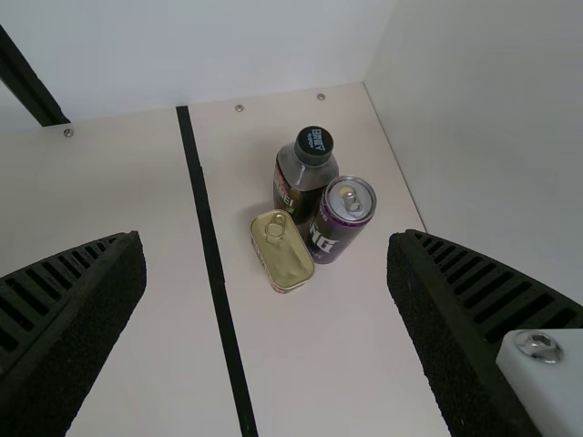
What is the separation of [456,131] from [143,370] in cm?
47.4

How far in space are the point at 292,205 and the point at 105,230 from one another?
25.5cm

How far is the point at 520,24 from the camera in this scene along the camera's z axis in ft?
1.079

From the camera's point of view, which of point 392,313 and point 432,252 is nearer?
point 432,252

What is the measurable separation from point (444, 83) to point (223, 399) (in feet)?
1.525

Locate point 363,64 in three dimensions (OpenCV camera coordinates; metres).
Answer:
(0.117, -0.254, 0.589)

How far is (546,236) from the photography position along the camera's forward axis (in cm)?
35.2

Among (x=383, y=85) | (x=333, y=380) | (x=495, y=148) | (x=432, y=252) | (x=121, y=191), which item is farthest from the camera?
(x=383, y=85)

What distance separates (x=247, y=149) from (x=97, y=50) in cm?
22.9

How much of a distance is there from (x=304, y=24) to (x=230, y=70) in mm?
124

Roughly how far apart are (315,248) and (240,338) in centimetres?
14.5

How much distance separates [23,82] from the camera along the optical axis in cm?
45.0

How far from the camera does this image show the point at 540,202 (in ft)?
1.147

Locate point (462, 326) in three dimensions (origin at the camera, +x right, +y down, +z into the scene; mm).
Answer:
(35, 22, 73)

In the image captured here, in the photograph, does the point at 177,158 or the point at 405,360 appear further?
the point at 177,158

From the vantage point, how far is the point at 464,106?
41.8 cm

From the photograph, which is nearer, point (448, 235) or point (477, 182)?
point (477, 182)

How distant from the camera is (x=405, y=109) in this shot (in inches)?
20.76

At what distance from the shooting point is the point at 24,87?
0.459 meters

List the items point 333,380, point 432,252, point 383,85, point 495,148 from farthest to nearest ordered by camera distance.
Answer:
point 383,85
point 333,380
point 495,148
point 432,252

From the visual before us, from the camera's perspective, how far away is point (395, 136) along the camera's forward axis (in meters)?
0.568

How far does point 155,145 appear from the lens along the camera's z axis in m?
0.534

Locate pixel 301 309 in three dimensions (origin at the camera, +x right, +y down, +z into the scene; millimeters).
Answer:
(12, 120, 467)
